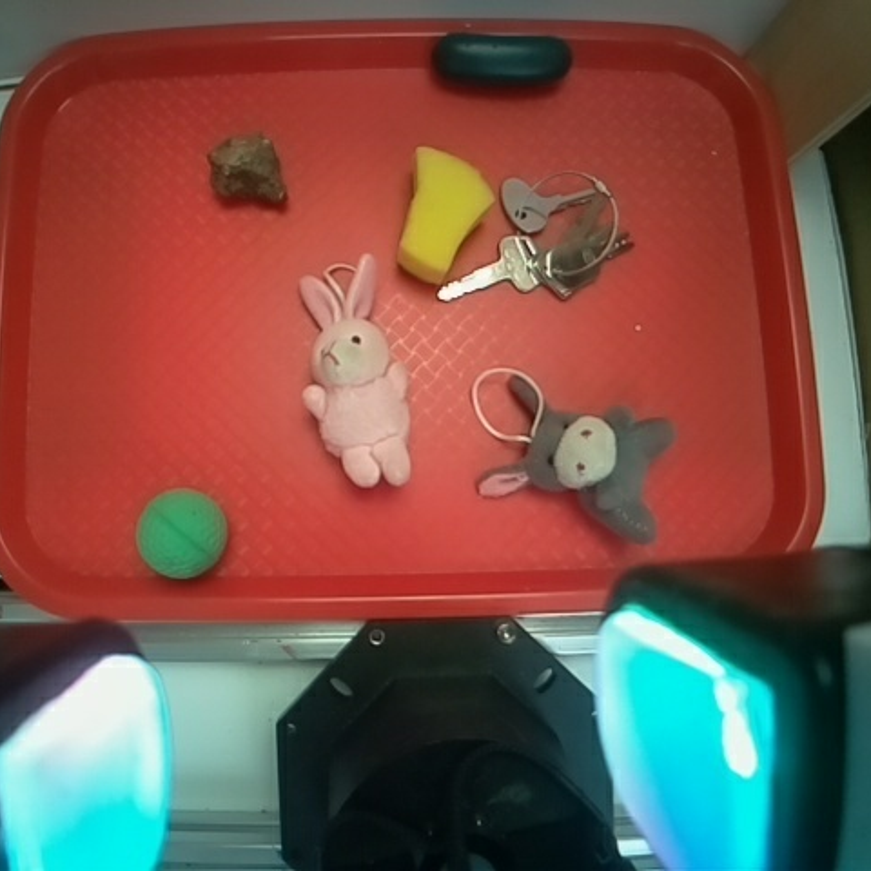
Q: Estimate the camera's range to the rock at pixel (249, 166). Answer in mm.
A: 282 mm.
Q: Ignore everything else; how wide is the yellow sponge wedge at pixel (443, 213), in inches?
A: 1.3 in.
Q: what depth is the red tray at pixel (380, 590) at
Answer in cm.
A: 27.2 cm.
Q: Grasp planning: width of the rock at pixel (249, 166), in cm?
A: 3.3 cm.
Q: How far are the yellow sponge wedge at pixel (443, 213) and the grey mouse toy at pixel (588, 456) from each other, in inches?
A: 5.1 in.
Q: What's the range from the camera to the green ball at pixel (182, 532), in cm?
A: 26.1 cm.
